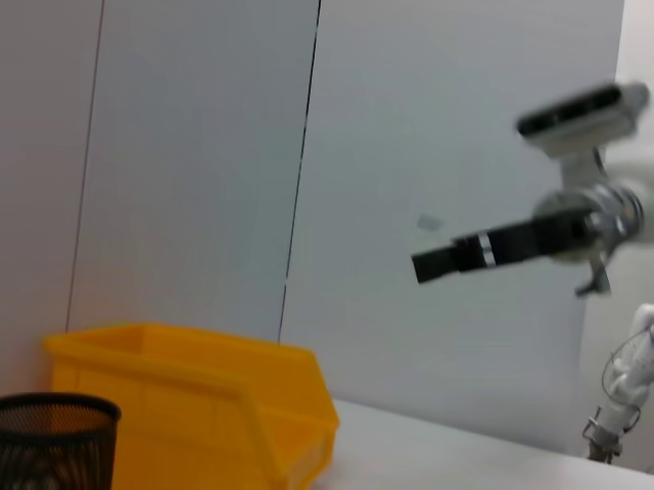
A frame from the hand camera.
3D dist the yellow bin near [204, 408] to the pen holder near [51, 440] (cm) ... 13.4
depth reading for the pen holder near [51, 440] (cm) ... 34.7
nearer of the spot at [360, 320] and the yellow bin near [204, 408] ... yellow bin near [204, 408]
